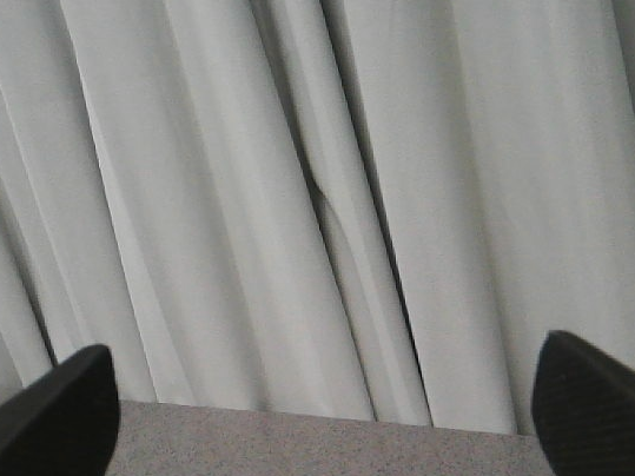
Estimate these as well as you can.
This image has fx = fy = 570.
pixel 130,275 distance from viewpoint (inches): 32.6
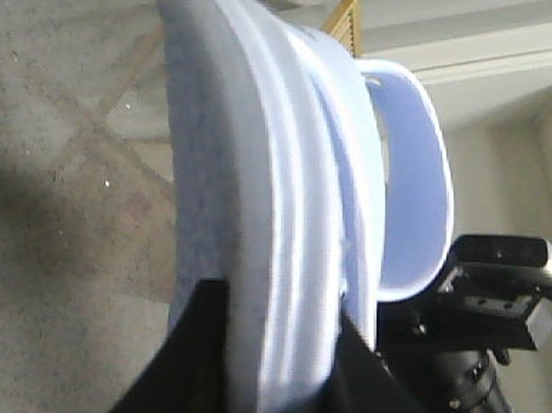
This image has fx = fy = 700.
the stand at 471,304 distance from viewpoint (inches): 15.0
